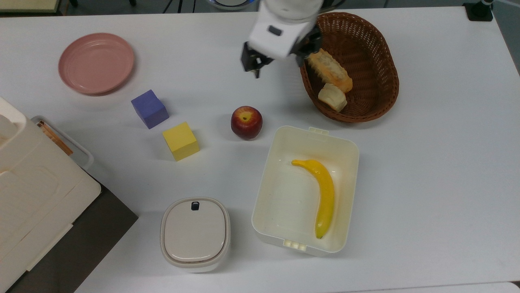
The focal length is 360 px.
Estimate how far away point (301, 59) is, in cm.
71.5
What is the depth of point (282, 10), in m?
0.51
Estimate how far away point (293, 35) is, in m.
0.53
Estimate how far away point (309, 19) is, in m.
0.53
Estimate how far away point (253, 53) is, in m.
0.63
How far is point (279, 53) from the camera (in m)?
0.53
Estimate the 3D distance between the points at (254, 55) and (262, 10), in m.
0.11
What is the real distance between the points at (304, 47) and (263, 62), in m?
0.09
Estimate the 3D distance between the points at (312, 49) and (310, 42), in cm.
1.6
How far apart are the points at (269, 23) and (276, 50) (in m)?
0.04
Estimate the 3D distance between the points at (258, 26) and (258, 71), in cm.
17.3
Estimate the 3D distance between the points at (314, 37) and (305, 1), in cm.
16.9
